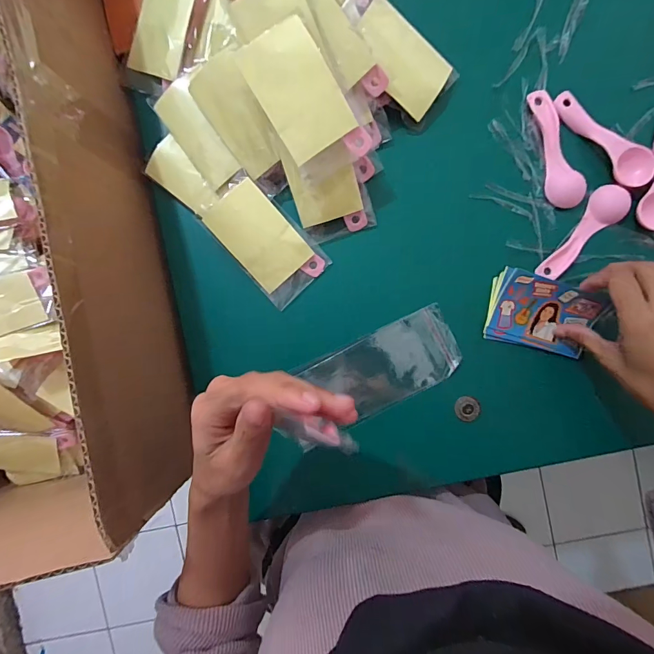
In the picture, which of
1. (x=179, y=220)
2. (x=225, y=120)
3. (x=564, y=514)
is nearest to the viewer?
(x=225, y=120)

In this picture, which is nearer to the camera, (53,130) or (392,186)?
(53,130)

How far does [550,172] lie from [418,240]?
0.138 m

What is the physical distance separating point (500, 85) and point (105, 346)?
1.353ft

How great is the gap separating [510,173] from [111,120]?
377 mm

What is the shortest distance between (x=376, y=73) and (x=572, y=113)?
7.45 inches

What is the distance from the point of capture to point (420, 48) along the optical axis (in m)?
0.328

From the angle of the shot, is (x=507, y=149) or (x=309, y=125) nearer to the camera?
(x=309, y=125)

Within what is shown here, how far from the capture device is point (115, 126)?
33.7 centimetres

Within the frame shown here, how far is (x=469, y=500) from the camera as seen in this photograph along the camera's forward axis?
0.380 metres

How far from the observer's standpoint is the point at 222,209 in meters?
0.335

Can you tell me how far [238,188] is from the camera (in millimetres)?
330

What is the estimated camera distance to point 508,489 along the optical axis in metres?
1.218

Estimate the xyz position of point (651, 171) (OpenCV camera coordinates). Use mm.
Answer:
(299, -143, 334)

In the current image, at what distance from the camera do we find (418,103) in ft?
1.106

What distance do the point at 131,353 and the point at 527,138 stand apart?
405 millimetres

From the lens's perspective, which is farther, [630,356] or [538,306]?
[538,306]

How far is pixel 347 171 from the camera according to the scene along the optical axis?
324 mm

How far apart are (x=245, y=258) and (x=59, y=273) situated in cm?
14.9

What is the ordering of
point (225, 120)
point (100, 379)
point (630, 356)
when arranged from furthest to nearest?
point (225, 120) → point (630, 356) → point (100, 379)

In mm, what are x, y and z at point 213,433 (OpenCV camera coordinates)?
(-66, 62, 210)

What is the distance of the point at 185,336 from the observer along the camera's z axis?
0.363m

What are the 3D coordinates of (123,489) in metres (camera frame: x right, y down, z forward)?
(-0.139, 0.111, 0.248)
